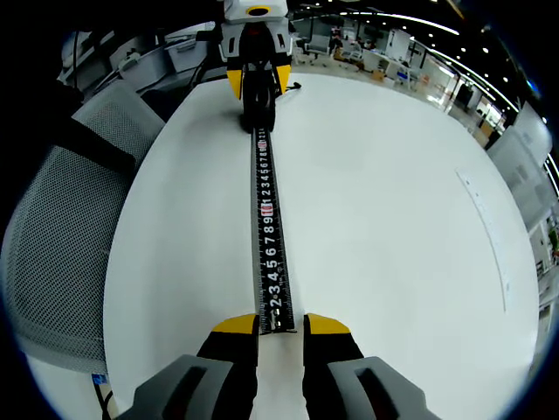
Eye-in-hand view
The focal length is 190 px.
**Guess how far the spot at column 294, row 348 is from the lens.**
Roughly 119 mm.

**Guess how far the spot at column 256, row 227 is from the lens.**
Roughly 161 mm.

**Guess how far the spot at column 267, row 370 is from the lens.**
Roughly 110 mm.

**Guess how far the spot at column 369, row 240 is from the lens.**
Roughly 165 mm.

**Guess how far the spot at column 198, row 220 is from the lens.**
Roughly 171 mm.

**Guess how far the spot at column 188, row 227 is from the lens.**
Roughly 167 mm.

